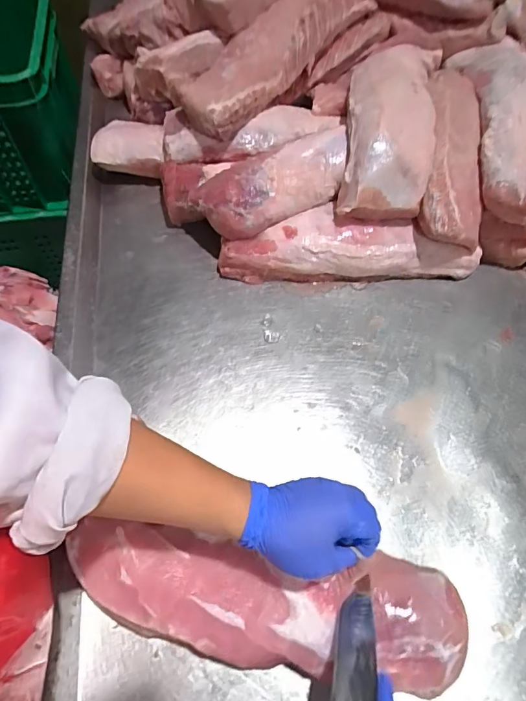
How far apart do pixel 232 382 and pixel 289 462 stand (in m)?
0.137

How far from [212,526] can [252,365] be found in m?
0.292

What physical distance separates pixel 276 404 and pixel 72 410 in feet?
1.052

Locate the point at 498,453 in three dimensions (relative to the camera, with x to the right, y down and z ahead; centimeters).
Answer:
(30.5, 13.4, 56.1)

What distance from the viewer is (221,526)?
362 mm

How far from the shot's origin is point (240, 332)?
65.3cm

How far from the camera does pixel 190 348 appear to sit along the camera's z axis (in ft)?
2.082

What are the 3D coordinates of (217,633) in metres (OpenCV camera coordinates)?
(-0.042, 0.261, 0.399)

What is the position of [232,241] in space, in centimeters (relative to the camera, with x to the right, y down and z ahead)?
(-5.0, -17.6, 69.6)

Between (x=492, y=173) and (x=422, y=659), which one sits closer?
(x=422, y=659)

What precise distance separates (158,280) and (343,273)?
0.300m

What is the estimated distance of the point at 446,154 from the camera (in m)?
0.679

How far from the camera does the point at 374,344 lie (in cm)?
64.8

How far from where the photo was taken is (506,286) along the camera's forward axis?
720 mm

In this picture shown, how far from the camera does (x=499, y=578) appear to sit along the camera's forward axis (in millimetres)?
479

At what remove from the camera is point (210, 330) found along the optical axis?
0.655 m

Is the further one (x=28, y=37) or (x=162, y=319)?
(x=28, y=37)

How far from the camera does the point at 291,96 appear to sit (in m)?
0.799

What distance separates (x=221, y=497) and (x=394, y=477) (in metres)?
0.270

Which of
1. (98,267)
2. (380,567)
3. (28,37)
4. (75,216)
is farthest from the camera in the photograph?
(28,37)

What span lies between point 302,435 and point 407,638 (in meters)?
0.242

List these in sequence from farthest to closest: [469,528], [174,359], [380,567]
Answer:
1. [174,359]
2. [469,528]
3. [380,567]

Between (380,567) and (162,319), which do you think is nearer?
(380,567)
